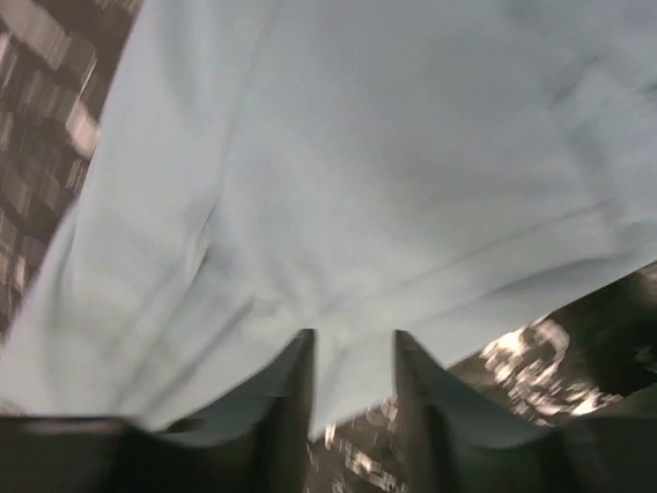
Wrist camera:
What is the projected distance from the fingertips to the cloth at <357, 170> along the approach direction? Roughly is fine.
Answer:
Approximately 12 cm
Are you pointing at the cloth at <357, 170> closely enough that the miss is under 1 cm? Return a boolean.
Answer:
False
